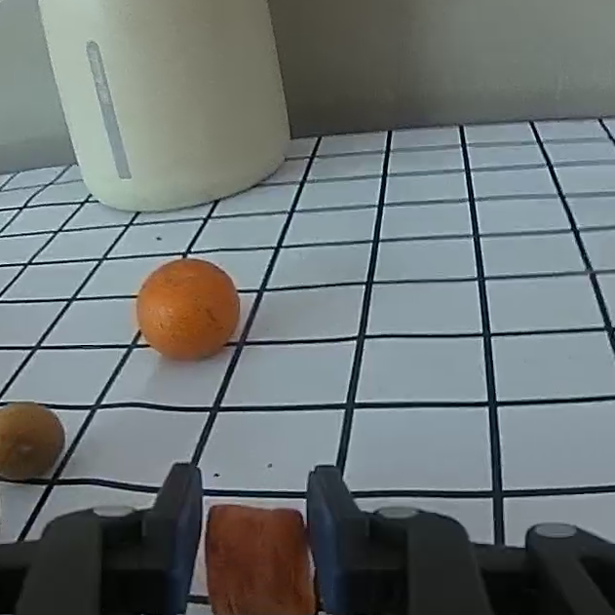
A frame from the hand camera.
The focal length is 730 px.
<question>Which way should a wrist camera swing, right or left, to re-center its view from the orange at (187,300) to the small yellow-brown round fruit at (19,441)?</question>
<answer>left</answer>
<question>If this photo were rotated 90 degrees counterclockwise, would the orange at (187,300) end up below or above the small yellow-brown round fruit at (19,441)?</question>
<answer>above</answer>
